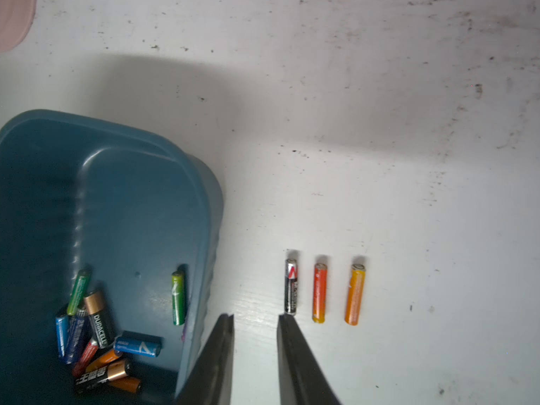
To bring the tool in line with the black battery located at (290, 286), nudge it right.
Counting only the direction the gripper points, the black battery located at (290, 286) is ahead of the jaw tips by 8 centimetres.
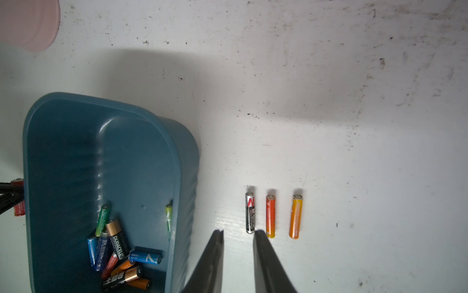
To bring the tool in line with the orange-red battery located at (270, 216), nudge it right.
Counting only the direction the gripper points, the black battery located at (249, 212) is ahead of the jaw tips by 7 centimetres.
